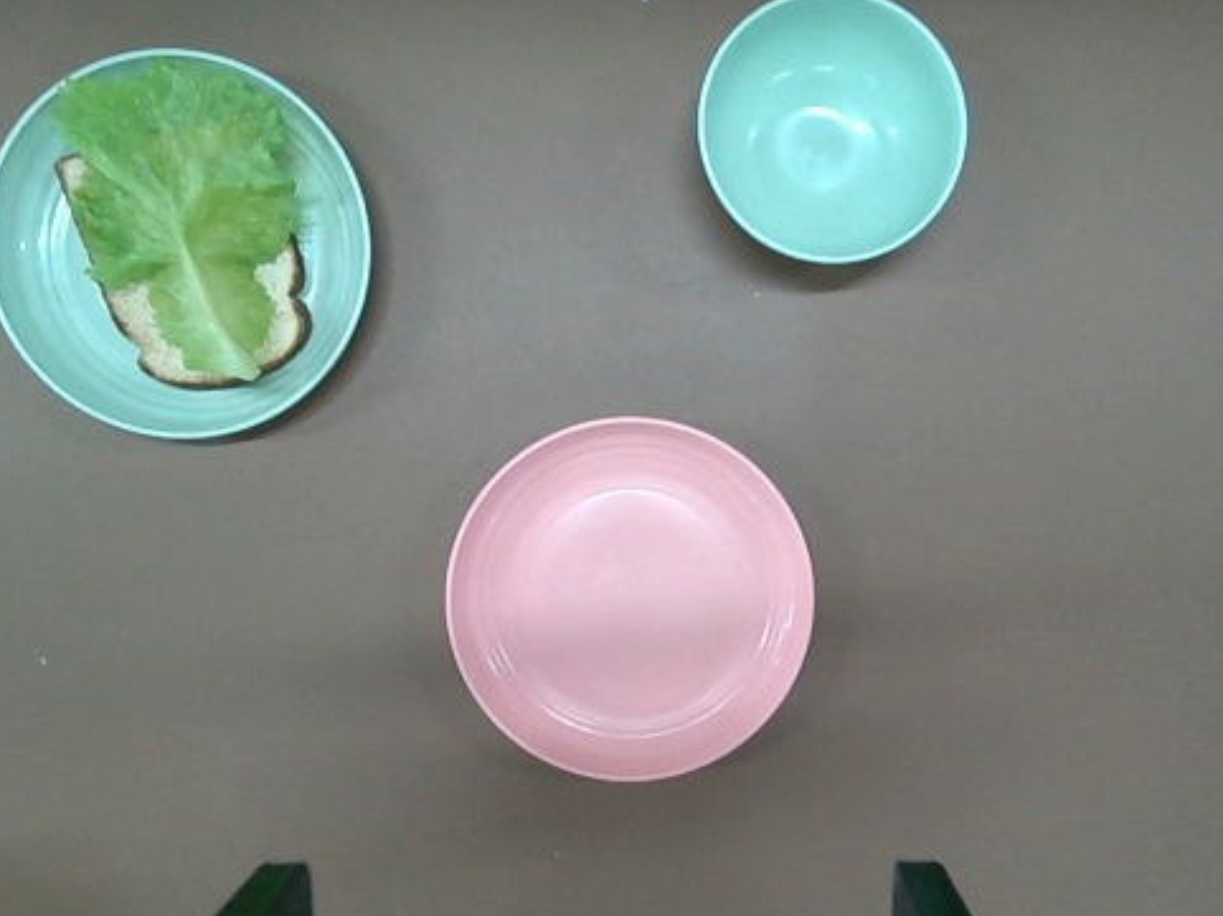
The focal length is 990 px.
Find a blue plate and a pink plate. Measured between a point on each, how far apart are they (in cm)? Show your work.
Blue plate: pixel (830, 102), depth ≈ 53.0 cm
Pink plate: pixel (627, 579), depth ≈ 54.9 cm
Difference across the image ≈ 28.2 cm
Depth difference = 54.9 - 53.0 = 1.9 cm
Total distance = sqrt(difference across the image^2 + depth difference^2) = sqrt(28.2^2 + 1.9^2) = 28.3 cm
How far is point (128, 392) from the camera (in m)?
0.522
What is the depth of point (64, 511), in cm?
53.9
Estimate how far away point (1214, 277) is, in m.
0.551
